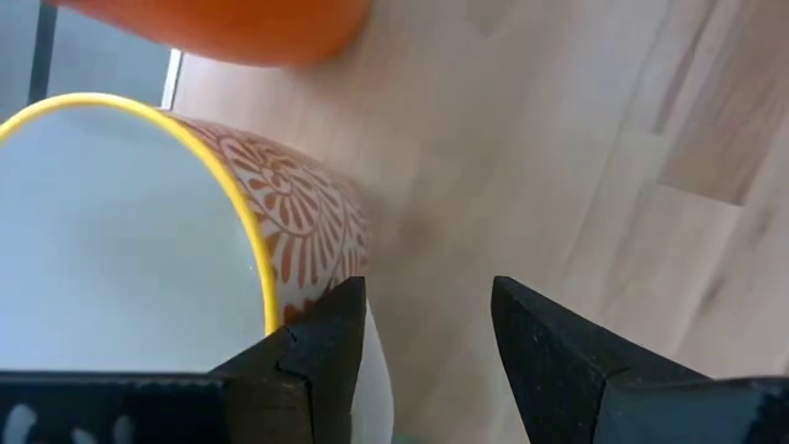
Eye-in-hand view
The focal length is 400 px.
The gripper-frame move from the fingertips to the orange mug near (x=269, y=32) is 50 mm to the left, 69 mm up and 38 mm forward.
